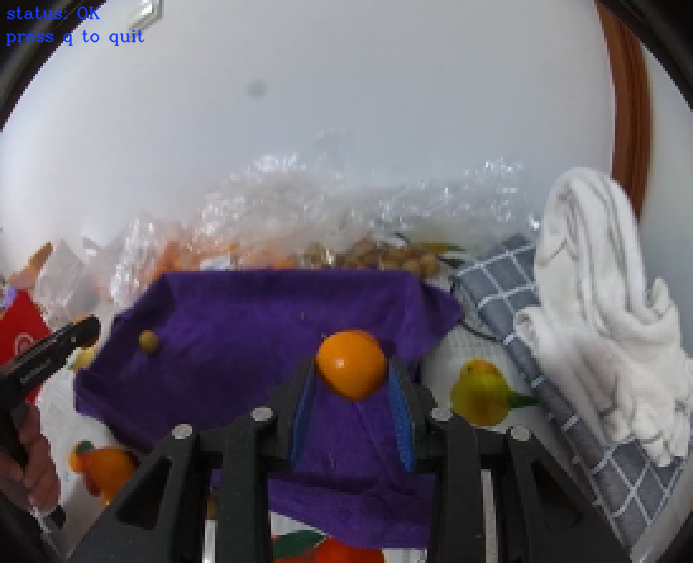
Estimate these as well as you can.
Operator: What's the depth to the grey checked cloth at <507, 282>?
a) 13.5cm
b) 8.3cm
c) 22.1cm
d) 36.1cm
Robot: c
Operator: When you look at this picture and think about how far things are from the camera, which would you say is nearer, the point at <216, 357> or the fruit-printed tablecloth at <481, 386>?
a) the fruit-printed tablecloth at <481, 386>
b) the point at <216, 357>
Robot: a
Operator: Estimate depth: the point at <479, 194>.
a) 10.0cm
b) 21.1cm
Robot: b
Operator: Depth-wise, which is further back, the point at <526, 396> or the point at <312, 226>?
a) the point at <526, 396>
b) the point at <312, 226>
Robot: b
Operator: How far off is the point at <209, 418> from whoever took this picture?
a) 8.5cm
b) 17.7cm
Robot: b
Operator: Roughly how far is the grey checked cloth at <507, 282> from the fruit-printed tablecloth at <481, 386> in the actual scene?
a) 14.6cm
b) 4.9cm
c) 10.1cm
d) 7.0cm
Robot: c
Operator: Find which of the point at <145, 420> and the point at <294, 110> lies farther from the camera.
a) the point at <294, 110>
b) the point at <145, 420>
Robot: a
